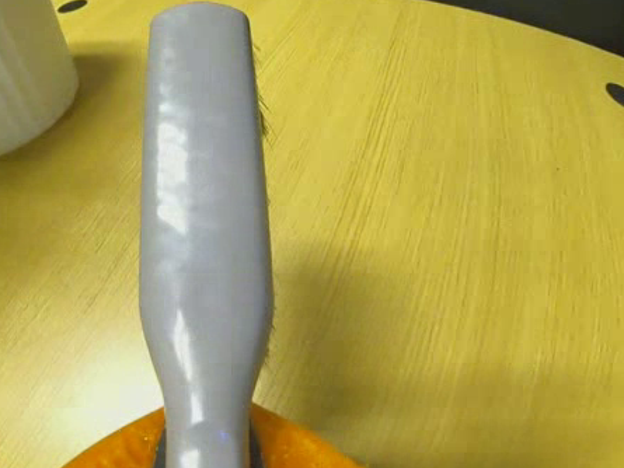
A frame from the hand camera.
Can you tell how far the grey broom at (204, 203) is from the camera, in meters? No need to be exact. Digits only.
0.10
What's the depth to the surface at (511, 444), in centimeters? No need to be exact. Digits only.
20
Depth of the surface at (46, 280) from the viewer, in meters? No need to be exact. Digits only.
0.24
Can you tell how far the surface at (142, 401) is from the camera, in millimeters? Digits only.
207
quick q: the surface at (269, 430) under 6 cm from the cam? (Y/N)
N
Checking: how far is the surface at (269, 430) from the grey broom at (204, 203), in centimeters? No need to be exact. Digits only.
7
